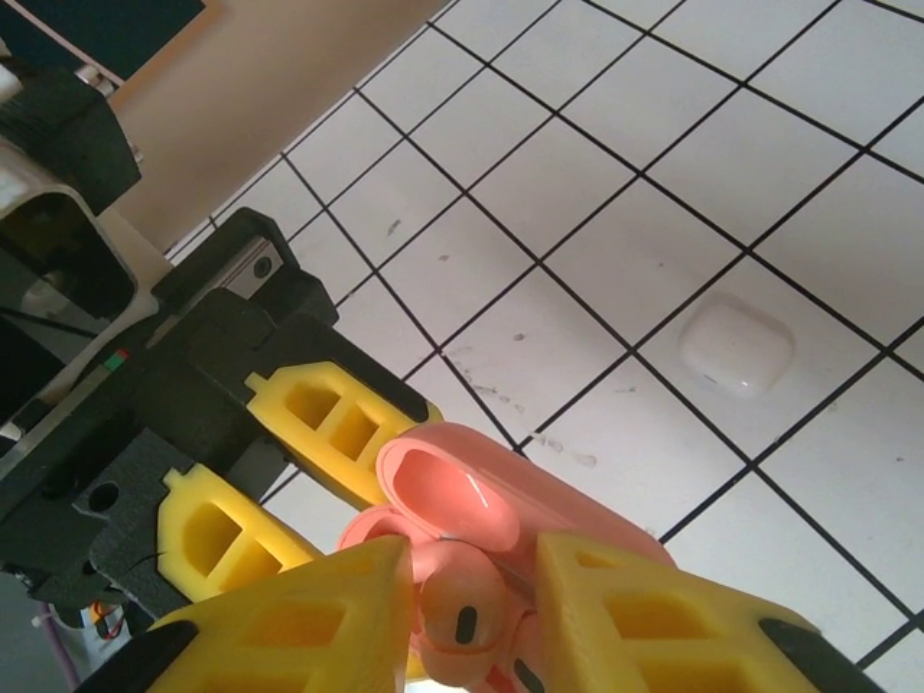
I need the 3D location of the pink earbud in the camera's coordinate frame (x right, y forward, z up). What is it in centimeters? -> [0.1, 8.7, -4.0]
